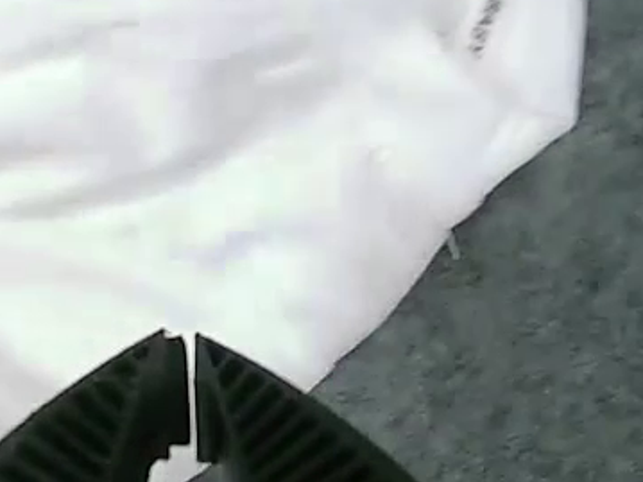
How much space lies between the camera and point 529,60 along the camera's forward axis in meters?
0.194

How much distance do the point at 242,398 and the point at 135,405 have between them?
1.5 cm

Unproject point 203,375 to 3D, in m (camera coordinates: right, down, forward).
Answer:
(-0.018, 0.021, 0.124)

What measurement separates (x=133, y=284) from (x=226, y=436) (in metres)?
0.090

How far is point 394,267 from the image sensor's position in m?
0.205

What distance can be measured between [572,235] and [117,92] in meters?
0.119

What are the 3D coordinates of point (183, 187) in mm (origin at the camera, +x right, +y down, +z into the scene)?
(-32, -13, 187)

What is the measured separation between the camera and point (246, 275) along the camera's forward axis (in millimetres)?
197

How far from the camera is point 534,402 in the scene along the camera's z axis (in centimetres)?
22.7

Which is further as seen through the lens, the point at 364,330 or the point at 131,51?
the point at 364,330

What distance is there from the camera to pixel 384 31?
0.184 m

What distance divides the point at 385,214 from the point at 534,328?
2.12 inches

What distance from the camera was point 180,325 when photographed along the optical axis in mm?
197

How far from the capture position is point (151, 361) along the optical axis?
125 mm

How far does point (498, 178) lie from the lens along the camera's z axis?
0.663 ft

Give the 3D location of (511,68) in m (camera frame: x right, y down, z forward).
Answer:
(0.044, -0.040, 0.194)

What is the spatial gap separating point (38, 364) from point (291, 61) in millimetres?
94

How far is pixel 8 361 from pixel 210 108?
7.8 centimetres

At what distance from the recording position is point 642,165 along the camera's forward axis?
0.212m
